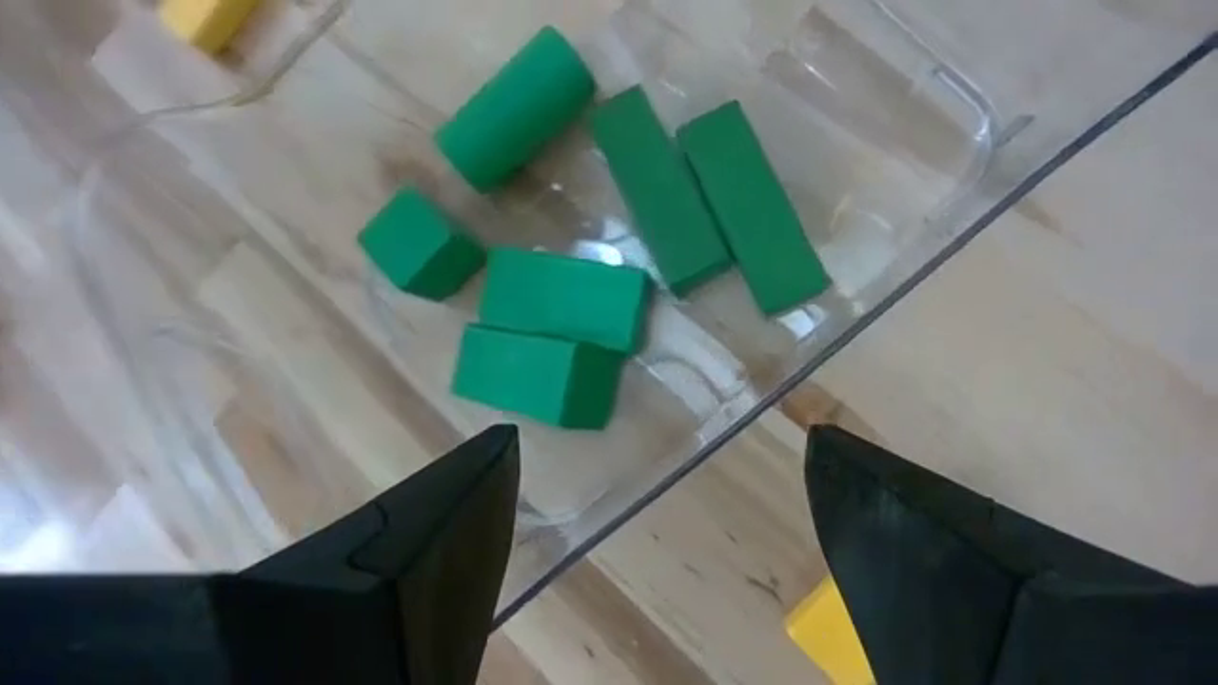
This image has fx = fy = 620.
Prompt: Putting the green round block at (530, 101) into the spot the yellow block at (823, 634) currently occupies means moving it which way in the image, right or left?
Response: right

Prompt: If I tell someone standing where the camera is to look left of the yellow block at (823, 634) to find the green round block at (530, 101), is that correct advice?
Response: yes

